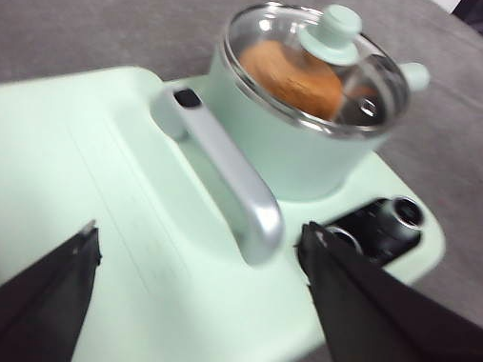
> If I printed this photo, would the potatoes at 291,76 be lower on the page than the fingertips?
No
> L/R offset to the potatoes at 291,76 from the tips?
Right 0.069 m
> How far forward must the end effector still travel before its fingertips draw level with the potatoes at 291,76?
0.229 m
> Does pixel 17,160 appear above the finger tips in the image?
Yes
